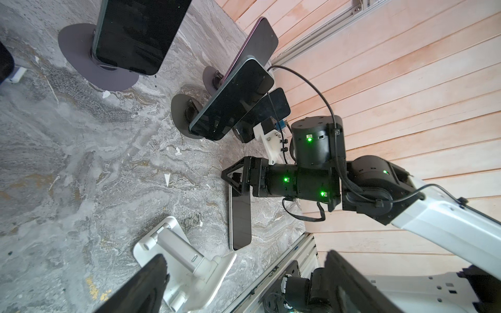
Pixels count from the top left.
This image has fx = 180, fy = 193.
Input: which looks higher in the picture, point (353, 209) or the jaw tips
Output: point (353, 209)
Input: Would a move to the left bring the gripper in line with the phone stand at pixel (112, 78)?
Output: yes
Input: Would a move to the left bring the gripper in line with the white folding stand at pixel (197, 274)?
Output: yes
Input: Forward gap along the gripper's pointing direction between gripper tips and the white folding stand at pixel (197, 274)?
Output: 6.8cm
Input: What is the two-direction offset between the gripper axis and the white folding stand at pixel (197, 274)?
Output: 5.4cm to the left / 11.5cm down
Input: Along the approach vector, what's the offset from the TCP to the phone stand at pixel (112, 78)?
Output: 20.6cm
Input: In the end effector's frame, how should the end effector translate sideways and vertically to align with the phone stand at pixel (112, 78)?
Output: 18.0cm to the left / 7.5cm up
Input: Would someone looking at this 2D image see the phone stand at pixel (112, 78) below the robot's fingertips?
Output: no
